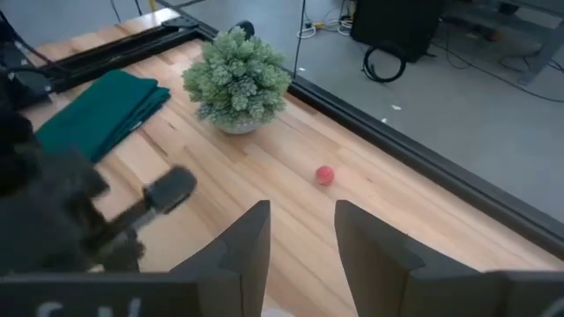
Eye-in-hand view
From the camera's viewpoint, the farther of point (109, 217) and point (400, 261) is point (109, 217).
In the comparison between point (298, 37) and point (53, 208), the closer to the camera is point (53, 208).
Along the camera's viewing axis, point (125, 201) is 373 mm out.
